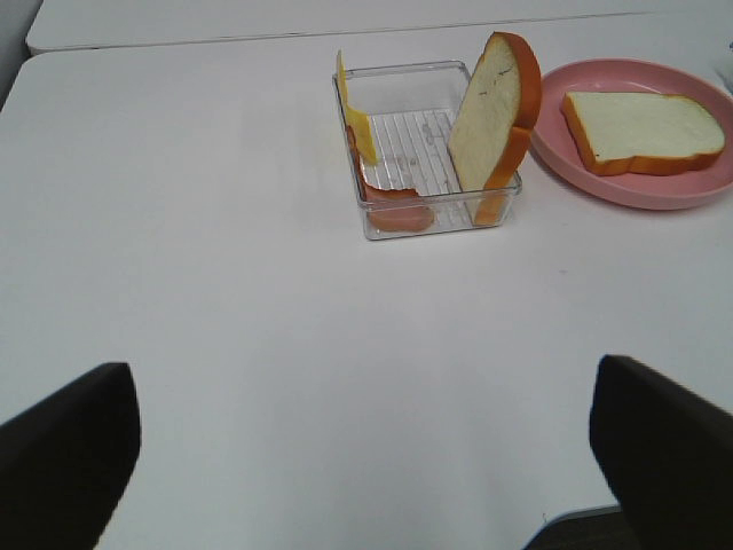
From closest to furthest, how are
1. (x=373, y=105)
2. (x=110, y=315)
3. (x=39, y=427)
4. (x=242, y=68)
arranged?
(x=39, y=427) → (x=110, y=315) → (x=373, y=105) → (x=242, y=68)

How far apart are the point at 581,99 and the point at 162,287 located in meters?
0.434

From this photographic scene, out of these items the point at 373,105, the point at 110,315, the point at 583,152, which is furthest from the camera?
the point at 373,105

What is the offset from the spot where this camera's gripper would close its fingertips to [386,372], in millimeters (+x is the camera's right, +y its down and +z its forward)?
(16, 55, 279)

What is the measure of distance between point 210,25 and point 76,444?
2.282ft

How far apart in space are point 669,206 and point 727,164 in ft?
0.293

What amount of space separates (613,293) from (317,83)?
0.377 metres

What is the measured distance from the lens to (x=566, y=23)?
0.717m

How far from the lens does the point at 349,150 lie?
0.486 m

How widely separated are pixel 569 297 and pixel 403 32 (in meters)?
0.414

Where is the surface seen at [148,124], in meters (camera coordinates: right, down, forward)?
(-0.219, -0.128, 0.578)

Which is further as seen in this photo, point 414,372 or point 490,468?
point 414,372

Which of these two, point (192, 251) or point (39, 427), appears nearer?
point (39, 427)

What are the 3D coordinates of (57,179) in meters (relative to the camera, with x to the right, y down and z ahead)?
(-0.282, -0.065, 0.524)

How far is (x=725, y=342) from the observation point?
41.9cm

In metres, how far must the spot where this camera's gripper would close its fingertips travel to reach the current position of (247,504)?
0.262

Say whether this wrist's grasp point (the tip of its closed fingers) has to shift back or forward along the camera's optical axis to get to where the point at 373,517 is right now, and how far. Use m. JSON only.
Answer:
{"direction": "forward", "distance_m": 0.218}

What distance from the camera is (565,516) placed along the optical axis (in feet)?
1.119

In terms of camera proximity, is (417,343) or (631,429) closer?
(631,429)

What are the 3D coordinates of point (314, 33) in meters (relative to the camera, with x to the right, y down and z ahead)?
(-0.061, -0.265, 0.696)

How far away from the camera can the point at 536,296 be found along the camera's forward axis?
1.459ft

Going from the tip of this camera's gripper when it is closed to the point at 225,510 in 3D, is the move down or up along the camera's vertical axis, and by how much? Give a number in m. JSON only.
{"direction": "down", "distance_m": 0.124}

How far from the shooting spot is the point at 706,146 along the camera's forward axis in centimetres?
51.9

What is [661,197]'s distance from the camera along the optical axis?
480mm

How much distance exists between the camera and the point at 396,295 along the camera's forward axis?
0.444 metres

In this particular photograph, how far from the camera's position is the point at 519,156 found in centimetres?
43.6

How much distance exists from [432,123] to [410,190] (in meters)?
0.109
